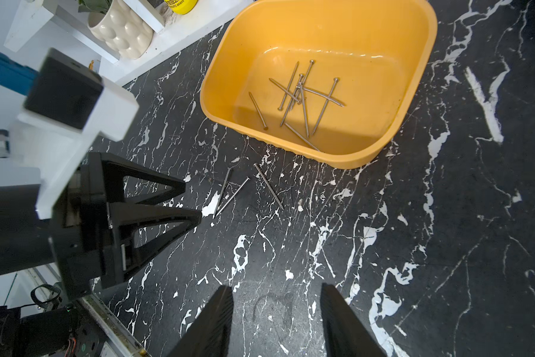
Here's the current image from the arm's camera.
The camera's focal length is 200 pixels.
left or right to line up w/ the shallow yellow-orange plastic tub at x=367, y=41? right
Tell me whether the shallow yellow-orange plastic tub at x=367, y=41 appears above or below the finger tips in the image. above
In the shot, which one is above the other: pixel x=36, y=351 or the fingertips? the fingertips
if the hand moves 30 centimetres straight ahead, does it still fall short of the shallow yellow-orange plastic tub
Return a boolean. false
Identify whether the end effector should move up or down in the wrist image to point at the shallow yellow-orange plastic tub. up
